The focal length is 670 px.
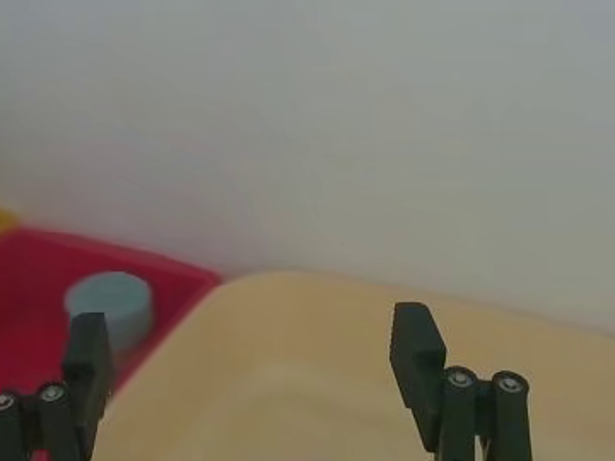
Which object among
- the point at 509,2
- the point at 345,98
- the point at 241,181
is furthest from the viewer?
the point at 241,181

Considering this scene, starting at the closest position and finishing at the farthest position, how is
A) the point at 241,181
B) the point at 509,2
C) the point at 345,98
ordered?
1. the point at 509,2
2. the point at 345,98
3. the point at 241,181

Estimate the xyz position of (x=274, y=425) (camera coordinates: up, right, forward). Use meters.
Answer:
(-0.119, -0.021, 0.414)

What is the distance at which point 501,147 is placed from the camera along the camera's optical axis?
1.178 ft

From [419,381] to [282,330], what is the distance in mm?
278

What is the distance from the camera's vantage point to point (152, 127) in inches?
16.73

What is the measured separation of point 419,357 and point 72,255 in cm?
35.2

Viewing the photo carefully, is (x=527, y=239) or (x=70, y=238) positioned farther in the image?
(x=70, y=238)

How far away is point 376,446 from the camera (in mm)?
400

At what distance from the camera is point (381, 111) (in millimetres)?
371

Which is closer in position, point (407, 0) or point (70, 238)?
point (407, 0)

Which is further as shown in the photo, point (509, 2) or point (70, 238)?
point (70, 238)

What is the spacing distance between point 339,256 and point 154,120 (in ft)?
0.479

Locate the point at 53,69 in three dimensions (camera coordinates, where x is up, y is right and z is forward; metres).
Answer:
(0.108, -0.169, 0.428)

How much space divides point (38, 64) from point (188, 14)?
12.3 cm

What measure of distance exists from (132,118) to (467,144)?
8.22 inches

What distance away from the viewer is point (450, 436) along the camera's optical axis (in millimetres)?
146

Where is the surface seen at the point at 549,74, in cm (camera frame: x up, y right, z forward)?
(7.5, 11.4, 33.3)

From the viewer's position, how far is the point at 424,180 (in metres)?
0.383

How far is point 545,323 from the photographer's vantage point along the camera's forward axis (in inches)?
15.16

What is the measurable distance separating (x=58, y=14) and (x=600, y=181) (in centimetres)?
32.8

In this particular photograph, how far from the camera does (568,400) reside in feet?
1.297

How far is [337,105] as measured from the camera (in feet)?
1.239
